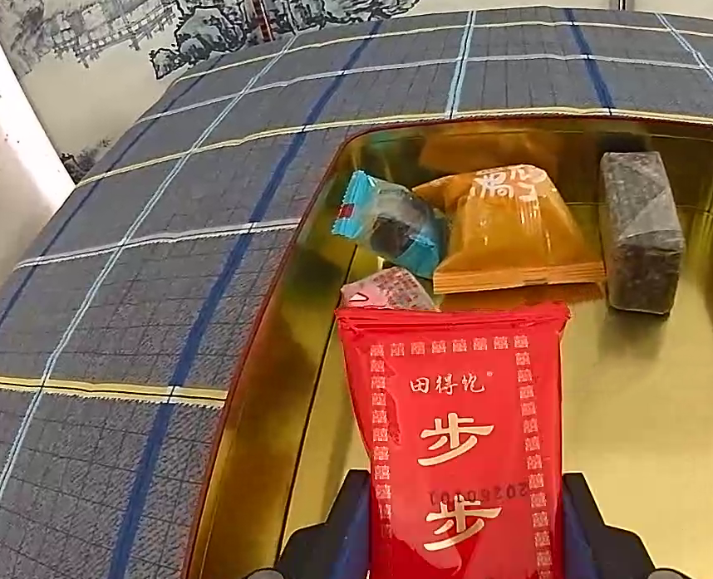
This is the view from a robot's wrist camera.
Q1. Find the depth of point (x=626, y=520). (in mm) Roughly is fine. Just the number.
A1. 129

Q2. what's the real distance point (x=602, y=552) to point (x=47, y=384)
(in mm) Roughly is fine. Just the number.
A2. 279

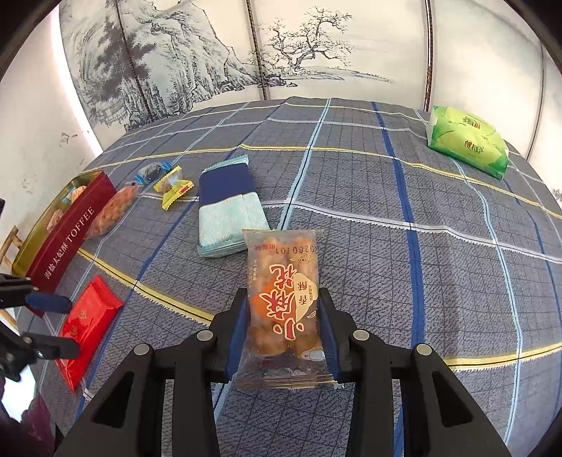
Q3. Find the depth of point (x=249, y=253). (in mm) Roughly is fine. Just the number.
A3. 125

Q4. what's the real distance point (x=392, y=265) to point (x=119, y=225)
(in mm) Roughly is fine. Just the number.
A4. 288

